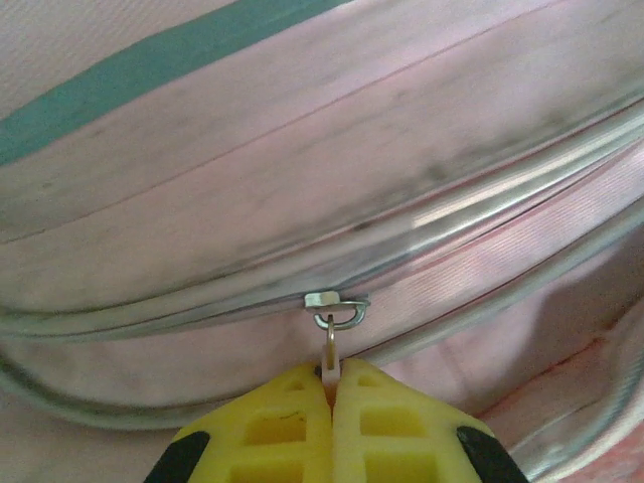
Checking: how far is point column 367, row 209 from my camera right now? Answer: Approx. 100 mm
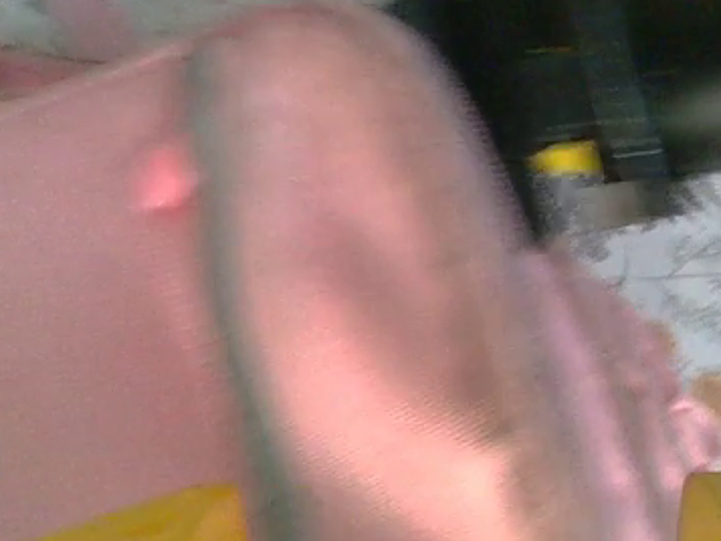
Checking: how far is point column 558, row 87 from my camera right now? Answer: Approx. 148 mm
